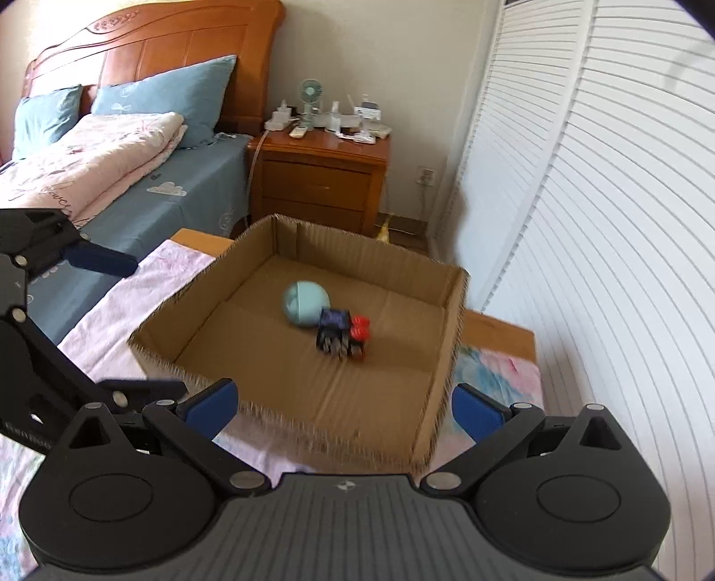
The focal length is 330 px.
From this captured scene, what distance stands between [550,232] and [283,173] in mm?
859

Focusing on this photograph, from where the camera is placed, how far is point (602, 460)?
0.05 metres

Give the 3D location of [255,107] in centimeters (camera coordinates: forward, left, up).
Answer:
(107.0, 34.1, 75.6)

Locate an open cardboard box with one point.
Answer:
(443, 358)

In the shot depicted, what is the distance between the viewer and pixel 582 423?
0.228ft

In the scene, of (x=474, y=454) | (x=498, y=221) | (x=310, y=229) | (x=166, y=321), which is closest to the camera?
(x=474, y=454)

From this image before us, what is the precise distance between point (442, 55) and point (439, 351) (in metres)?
1.27

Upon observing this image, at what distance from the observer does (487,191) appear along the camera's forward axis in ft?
3.12

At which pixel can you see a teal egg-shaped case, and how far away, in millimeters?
(304, 304), 343 millimeters

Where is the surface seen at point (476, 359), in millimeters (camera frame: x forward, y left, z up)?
(359, -150, -61)

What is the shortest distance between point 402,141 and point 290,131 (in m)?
0.49

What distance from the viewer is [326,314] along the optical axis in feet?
1.07

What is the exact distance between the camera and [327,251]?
1.349ft

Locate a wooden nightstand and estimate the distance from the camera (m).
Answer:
(320, 179), 1.065 m

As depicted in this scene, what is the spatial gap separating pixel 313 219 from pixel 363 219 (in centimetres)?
18.4

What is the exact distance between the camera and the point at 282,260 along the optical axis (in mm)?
431

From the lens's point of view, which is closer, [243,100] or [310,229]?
[310,229]

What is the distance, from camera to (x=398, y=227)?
1.58m

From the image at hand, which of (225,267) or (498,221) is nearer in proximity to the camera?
(225,267)

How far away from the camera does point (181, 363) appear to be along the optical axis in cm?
29.7
